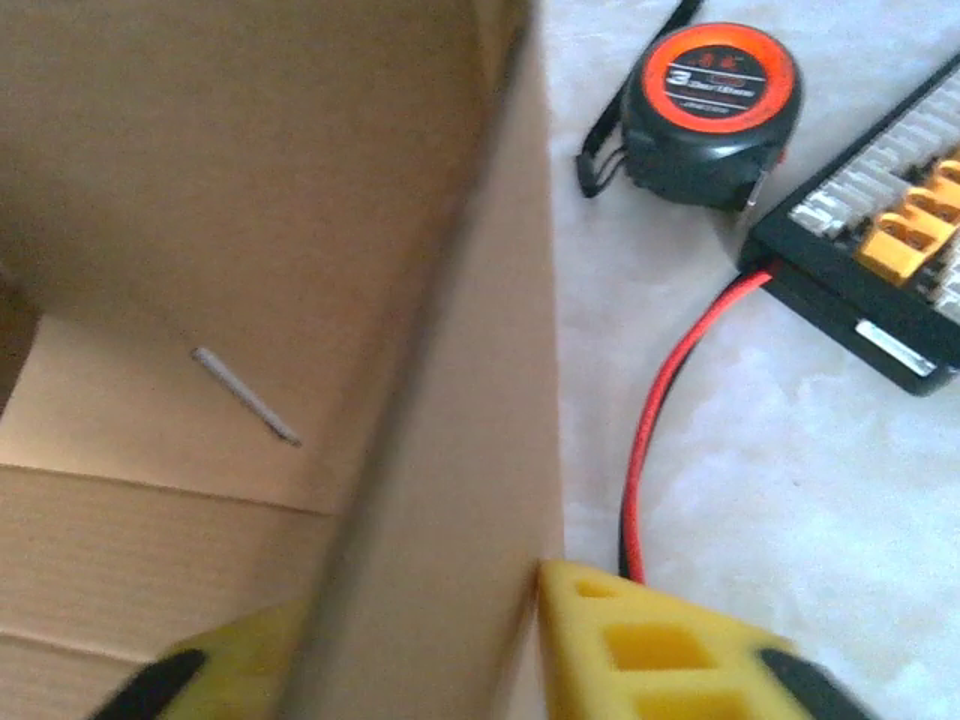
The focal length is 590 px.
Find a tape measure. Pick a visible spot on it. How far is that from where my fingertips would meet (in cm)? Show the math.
Where the fingertips would meet: pixel (484, 589), depth ≈ 9.3 cm
Tape measure: pixel (705, 108), depth ≈ 18.0 cm
Ahead = object depth - fingertip depth = 18.0 - 9.3 = 8.7 cm
Right of the fingertips ≈ 6.9 cm
Down from the fingertips ≈ -11.5 cm
Total distance = √(ahead² + right² + down²) = √(8.7² + 6.9² + (-11.5)²) = 16.0 cm
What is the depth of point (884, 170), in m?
0.183
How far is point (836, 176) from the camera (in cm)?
18.4
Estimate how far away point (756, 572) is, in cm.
15.3
